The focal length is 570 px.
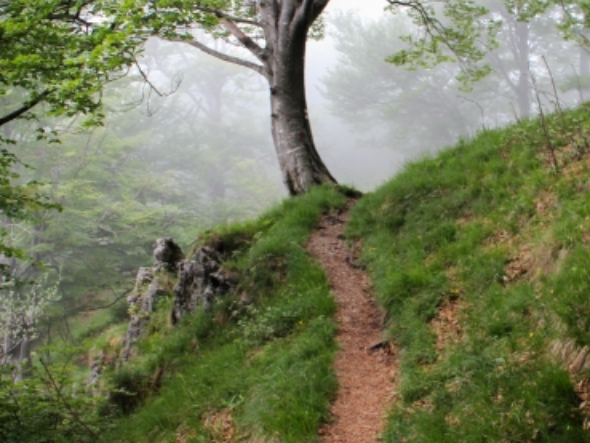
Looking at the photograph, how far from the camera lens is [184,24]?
6384 mm

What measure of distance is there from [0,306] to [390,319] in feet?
48.0

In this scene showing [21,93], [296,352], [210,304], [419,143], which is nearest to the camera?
[296,352]

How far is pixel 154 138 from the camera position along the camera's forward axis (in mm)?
41806

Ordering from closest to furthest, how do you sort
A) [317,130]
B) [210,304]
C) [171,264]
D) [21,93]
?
[210,304]
[171,264]
[21,93]
[317,130]

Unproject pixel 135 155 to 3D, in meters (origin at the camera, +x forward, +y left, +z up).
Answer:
(35.05, 9.52, 4.00)

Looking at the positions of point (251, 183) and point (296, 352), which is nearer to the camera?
point (296, 352)

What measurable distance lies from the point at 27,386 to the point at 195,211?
21417 millimetres

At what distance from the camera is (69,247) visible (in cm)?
2127

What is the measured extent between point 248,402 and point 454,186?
4170 mm

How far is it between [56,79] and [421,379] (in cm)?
443

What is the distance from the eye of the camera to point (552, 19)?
32.7m

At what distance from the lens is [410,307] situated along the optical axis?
19.8ft

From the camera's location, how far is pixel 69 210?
65.5 ft

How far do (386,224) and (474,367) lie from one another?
13.7 ft

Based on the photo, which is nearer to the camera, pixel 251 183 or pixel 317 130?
pixel 251 183

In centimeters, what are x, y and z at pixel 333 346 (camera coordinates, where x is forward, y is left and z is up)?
(609, -42, -132)

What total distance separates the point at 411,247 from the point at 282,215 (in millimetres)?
3201

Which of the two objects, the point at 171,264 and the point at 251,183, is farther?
the point at 251,183

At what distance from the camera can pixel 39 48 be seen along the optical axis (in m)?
5.86

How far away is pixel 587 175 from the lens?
18.6ft

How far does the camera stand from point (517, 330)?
442 centimetres

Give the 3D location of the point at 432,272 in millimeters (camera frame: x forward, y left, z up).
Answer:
(6358, -1567, -580)
